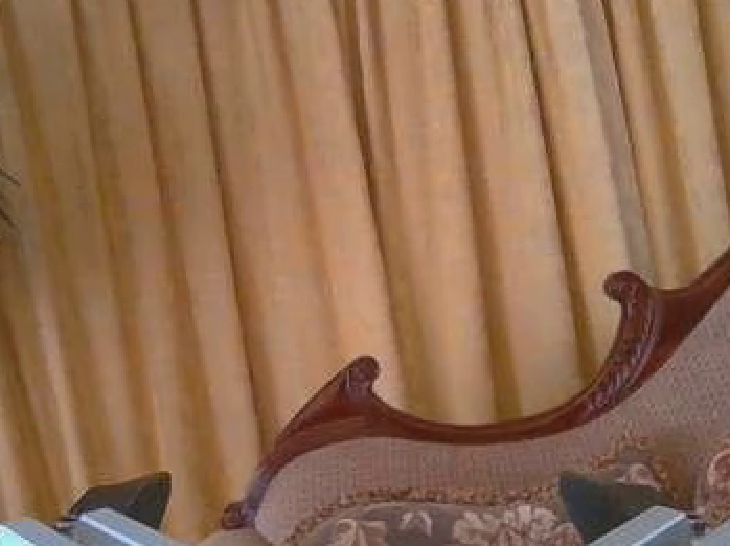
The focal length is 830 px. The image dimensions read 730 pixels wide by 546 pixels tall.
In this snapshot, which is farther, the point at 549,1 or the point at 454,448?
the point at 549,1

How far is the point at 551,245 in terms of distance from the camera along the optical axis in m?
2.21

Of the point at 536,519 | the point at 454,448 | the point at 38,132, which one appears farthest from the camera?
the point at 38,132

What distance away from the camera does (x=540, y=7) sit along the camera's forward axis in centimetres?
221.2

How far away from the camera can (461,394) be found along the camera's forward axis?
2242mm

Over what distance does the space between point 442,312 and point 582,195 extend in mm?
478

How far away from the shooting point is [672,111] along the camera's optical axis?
2.24 m

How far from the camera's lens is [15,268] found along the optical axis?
221.5 cm

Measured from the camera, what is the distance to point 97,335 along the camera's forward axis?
2.22 metres

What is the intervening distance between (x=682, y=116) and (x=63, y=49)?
166.8cm

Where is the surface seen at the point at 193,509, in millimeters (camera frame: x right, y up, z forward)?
(-474, -653, 2236)

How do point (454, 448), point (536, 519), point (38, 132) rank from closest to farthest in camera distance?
point (536, 519)
point (454, 448)
point (38, 132)

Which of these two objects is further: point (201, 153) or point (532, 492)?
point (201, 153)

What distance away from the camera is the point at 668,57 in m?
2.24

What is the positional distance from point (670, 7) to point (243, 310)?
1391 millimetres

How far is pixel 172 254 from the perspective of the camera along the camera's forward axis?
2.22 meters

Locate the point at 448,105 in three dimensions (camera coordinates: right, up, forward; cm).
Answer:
(22.1, 44.5, 222.9)

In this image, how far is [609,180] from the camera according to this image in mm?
2181

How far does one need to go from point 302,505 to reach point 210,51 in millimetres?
1259

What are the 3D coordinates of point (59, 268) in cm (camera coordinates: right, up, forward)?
(-83.4, 1.1, 221.5)

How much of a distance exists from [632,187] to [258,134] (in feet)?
3.30

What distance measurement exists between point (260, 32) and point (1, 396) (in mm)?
1216

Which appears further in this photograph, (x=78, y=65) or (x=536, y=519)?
(x=78, y=65)
